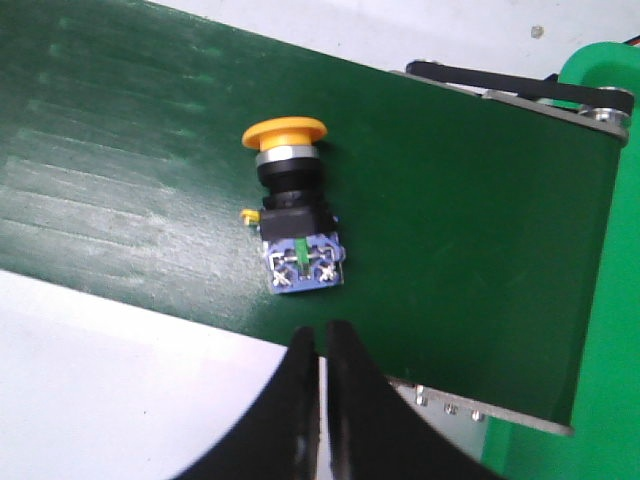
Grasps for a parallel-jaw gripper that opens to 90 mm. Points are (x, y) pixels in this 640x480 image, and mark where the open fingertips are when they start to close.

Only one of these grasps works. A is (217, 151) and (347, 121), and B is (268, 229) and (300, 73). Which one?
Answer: A

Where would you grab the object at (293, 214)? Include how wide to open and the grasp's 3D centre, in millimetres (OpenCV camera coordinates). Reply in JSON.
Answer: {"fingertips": [[211, 233], [367, 166]], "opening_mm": 81, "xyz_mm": [-12, -14, 234]}

